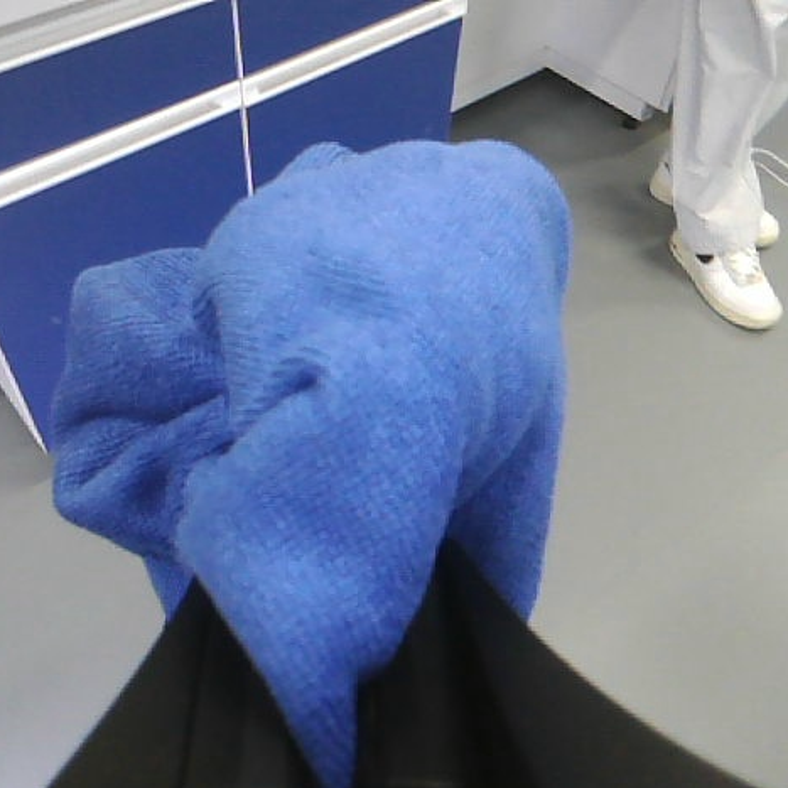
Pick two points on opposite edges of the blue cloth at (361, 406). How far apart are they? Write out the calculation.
Actual size ≈ 8.7 cm
Edges: (157, 589), (569, 222)
Size in the image = √((569 - 157)² + (589 - 222)²) = 552 px
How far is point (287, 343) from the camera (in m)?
0.095
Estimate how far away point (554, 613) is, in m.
1.183
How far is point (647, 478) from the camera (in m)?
1.336
